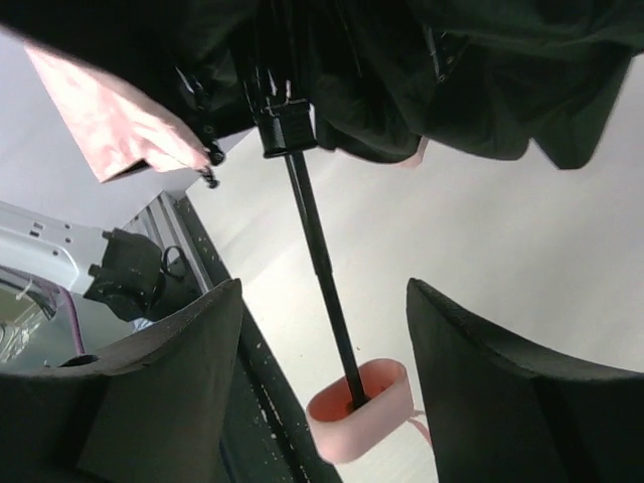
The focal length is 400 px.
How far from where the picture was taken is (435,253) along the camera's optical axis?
16.34 inches

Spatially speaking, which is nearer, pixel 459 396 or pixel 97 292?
pixel 459 396

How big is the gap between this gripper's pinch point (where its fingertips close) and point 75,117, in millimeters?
136

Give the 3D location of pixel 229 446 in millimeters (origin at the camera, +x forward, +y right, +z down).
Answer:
(411, -102, 212)

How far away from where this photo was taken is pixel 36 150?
63.2 cm

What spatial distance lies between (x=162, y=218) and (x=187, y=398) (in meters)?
0.683

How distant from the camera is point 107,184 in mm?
715

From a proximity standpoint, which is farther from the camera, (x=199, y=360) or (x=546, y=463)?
(x=199, y=360)

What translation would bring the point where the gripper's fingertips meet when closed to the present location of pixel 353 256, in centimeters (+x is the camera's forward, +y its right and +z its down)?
(31.6, 3.3, -0.3)

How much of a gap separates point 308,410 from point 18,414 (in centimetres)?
14.7

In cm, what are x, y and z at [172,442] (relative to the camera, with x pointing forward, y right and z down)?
(8.2, -3.3, 4.2)

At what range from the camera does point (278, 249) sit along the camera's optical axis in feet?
1.748

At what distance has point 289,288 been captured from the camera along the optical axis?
19.26 inches

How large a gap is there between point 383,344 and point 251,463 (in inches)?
7.00

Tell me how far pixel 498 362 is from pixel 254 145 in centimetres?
67.1

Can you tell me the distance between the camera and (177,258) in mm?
623

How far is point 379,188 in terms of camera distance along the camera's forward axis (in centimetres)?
49.8

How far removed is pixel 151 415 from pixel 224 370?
0.169 ft

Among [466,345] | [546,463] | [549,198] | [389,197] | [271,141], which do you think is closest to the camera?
[546,463]

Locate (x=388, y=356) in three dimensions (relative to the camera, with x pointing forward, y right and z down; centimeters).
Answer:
(38.3, 6.1, 11.0)

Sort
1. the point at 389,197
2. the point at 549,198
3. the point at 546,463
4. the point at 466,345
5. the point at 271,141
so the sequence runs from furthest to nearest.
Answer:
the point at 389,197 → the point at 549,198 → the point at 271,141 → the point at 466,345 → the point at 546,463

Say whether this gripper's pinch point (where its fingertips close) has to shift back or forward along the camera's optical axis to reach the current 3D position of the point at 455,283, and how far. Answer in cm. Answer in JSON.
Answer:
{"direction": "forward", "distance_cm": 23.8}

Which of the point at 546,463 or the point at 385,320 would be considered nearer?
the point at 546,463

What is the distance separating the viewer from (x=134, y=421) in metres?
0.066

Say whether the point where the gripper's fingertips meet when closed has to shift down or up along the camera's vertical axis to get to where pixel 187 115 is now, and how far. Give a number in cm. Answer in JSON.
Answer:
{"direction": "up", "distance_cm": 5.4}

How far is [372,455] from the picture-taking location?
34.4 cm
